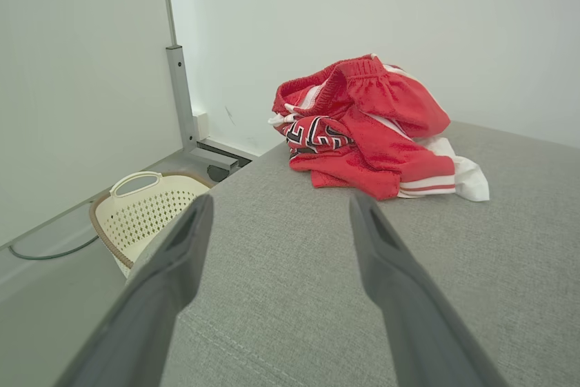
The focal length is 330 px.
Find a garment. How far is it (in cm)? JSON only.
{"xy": [355, 109], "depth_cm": 35.4}
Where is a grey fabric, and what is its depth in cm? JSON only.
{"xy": [572, 268], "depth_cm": 25.3}
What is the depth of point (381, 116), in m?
0.33
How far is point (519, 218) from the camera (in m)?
0.30
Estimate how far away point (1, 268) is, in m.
0.71
